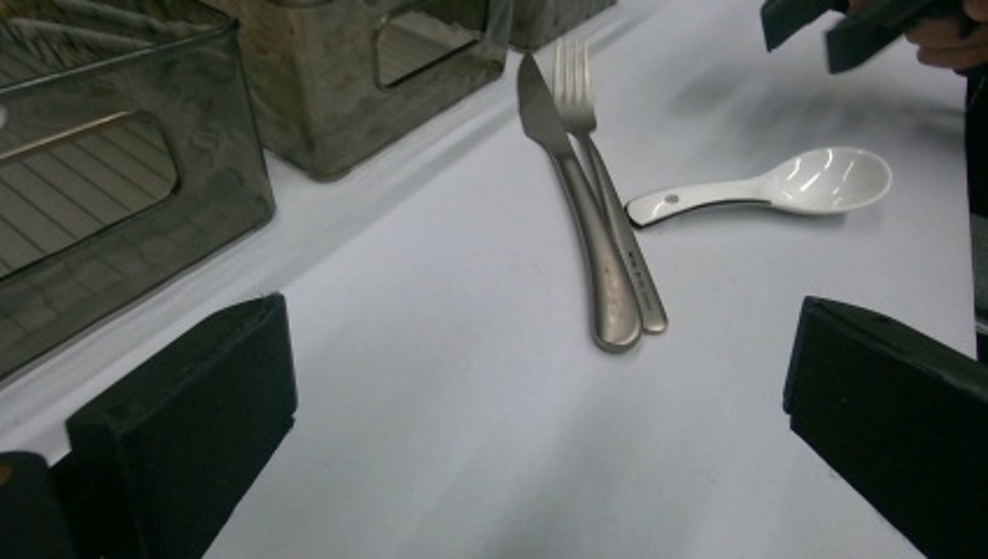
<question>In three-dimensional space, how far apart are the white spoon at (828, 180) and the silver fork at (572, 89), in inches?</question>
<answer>5.8 inches.</answer>
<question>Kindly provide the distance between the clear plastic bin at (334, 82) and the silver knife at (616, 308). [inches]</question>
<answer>5.5 inches.</answer>
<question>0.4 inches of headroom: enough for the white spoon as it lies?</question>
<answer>No.</answer>
